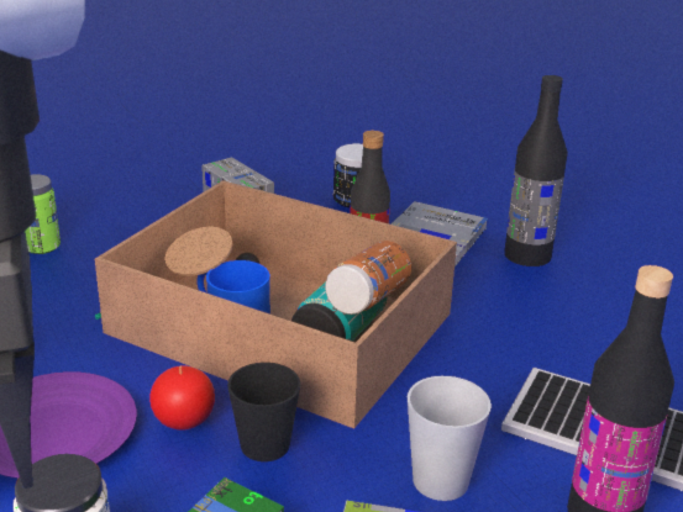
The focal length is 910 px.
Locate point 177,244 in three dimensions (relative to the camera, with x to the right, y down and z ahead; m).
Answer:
(-0.238, -0.016, 1.313)

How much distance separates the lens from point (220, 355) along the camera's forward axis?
3.855 feet

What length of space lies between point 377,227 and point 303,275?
0.528 ft

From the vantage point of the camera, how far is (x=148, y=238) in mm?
1302

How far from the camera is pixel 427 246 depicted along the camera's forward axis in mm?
1305

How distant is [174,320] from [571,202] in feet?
2.72

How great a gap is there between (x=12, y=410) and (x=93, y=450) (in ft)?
2.01

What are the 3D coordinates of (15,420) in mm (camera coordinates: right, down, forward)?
(-170, 86, 471)

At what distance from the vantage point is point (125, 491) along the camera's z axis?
100.6cm

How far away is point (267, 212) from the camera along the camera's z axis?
4.671 feet

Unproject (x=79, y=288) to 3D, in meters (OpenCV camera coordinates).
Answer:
(-0.400, 0.049, 1.378)

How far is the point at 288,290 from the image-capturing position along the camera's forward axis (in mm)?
1384

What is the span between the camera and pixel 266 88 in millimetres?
2217

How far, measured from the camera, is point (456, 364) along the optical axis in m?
1.24

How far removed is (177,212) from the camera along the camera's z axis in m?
1.35
